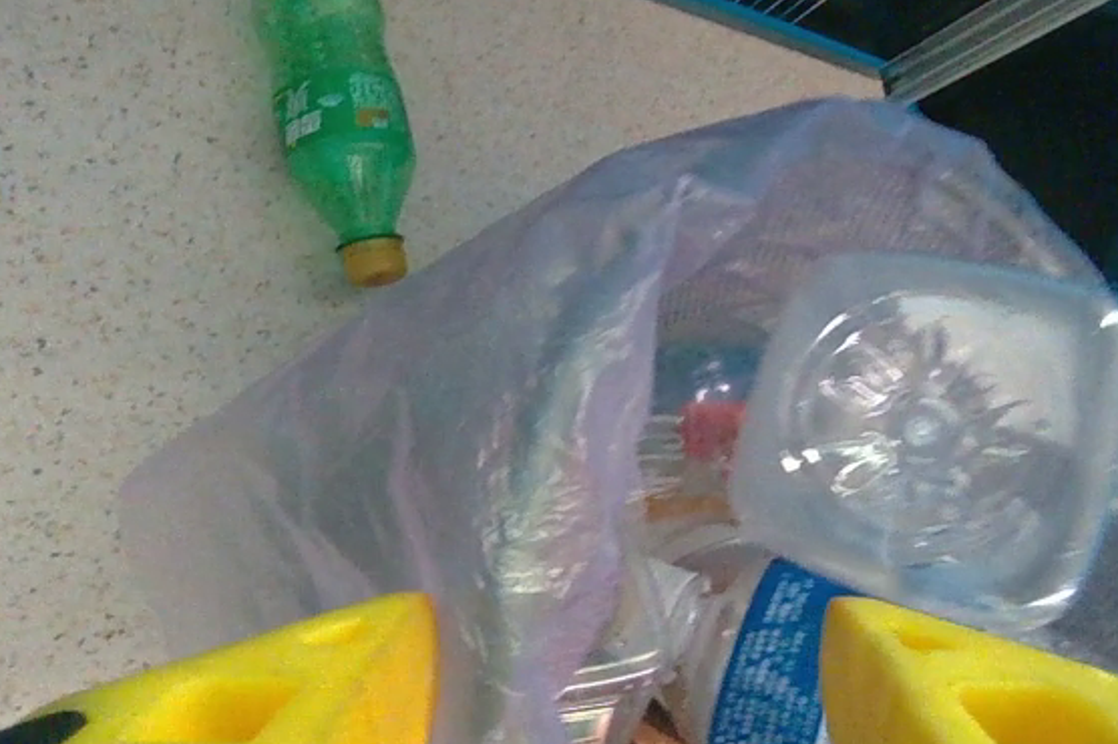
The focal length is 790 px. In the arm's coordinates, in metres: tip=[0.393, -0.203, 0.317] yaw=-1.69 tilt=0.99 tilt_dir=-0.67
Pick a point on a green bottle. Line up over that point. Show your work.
Green bottle: pixel (338, 99)
Where the gripper would land: (589, 636)
Offset right in the picture ≈ 0.021 m (measured parallel to the ground, though from here the point appears left of the landing spot)
Offset up in the picture ≈ 0.223 m
Picture right, in the arm's axes = (cos(yaw), sin(yaw)) = (cos(-1.69), sin(-1.69)) = (-0.119, -0.993)
Picture up, in the arm's axes = (-sin(yaw), cos(yaw)) = (0.993, -0.119)
Move = offset right × picture right + offset up × picture up = 0.021 × (-0.119, -0.993) + 0.223 × (0.993, -0.119) = (0.219, -0.047) m
Target = tip + move = (0.393, -0.203) + (0.219, -0.047) = (0.612, -0.250) m
Distance to move = √(0.219² + (-0.047)²) = 0.224 m
Lined up already (within 0.02 m)? 0.224 ≥ 0.02, so no
